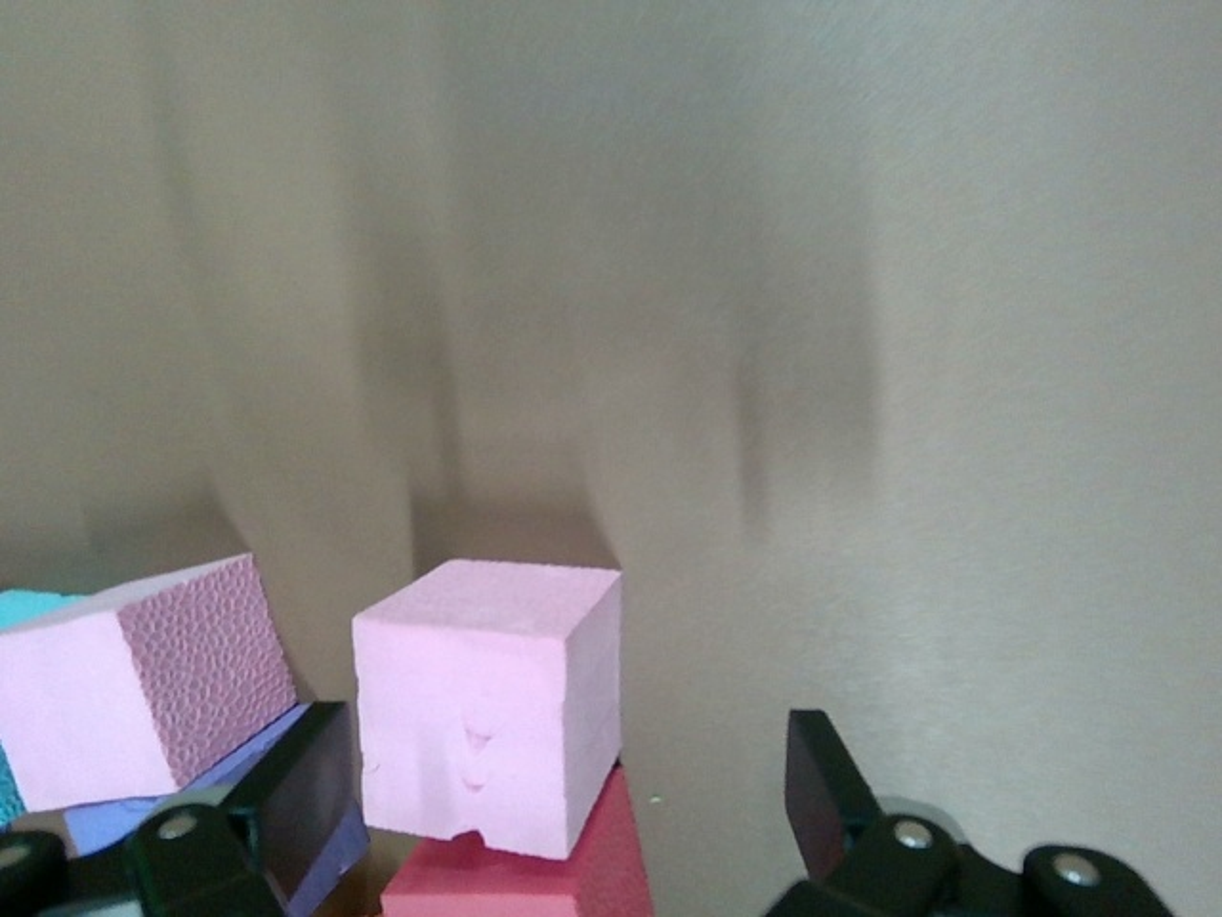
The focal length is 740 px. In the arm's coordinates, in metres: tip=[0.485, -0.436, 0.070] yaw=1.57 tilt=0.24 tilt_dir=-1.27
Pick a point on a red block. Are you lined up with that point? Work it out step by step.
Red block: at (526, 875)
Where the gripper would land: (638, 624)
Error right in the picture ≈ -0.019 m
Error up in the picture ≈ -0.047 m
Picture right, in the arm's axes = (cos(yaw), sin(yaw)) = (cos(1.57), sin(1.57)) = (0.001, 1.000)
Picture up, in the arm's axes = (-sin(yaw), cos(yaw)) = (-1.000, 0.001)
Move = error right × picture right + error up × picture up = -0.019 × (0.001, 1.000) + (-0.047) × (-1.000, 0.001) = (0.047, -0.019) m
Goal = tip + move = (0.485, -0.436) + (0.047, -0.019) = (0.532, -0.455) m
Distance to move = √(0.047² + (-0.019)²) = 0.051 m
Lined up (within 0.02 m)? 0.051 ≥ 0.02, so no
